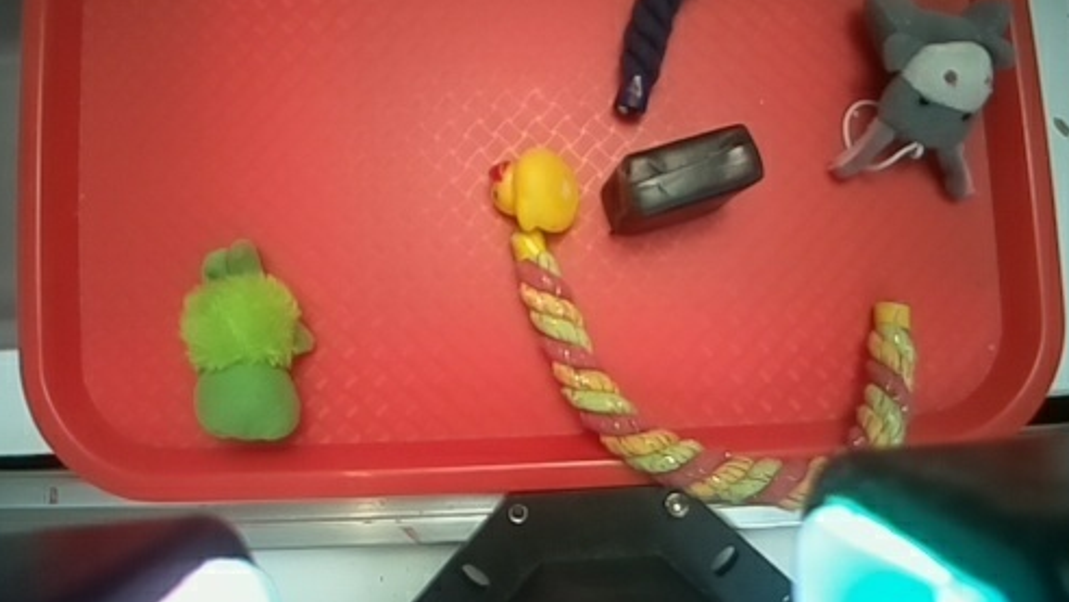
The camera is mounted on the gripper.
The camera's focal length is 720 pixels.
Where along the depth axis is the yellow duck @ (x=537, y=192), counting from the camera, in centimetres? I'd say 27.5 cm.
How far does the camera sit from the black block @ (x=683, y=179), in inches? 10.1 in, roughly.
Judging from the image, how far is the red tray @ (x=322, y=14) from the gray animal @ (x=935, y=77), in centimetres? Around 24.3 cm, point to point.
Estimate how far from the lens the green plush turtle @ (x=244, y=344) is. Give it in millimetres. The camera is 255 mm from the green plush turtle @ (x=244, y=344).
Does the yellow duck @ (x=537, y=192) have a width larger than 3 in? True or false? False.
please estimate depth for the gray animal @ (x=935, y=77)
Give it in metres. Depth: 0.260 m.
